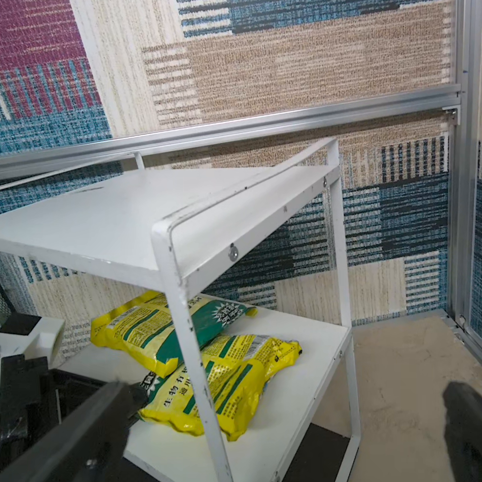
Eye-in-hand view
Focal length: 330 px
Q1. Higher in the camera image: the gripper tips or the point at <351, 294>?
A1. The point at <351, 294> is higher in the camera image.

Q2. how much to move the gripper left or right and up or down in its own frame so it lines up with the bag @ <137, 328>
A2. Go 17.2 cm left and 18.4 cm down.

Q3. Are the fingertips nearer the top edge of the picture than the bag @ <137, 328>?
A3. No.

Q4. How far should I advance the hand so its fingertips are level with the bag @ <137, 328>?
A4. Roughly 21.8 cm.

